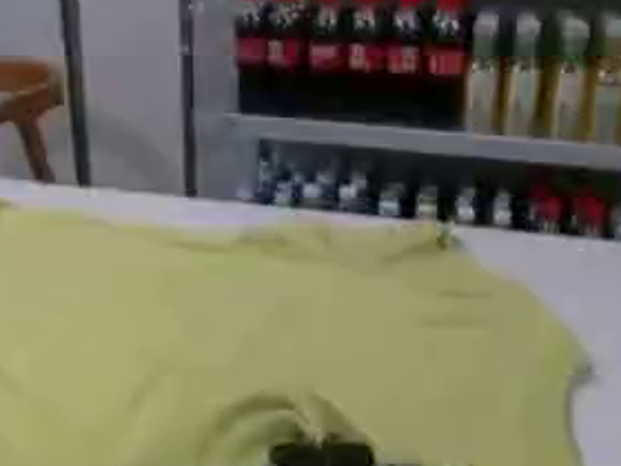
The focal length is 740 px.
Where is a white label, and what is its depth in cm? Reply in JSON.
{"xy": [520, 109], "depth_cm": 129.2}
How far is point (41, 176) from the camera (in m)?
1.703
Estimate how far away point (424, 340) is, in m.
0.452
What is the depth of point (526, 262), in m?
0.580
